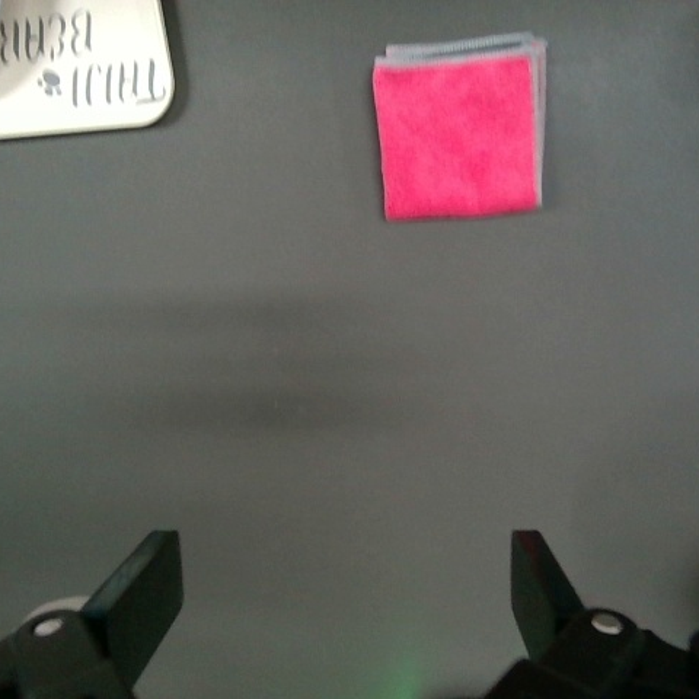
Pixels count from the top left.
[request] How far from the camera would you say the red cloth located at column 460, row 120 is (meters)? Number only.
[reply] 0.422
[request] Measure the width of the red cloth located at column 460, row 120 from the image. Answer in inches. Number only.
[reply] 4.8
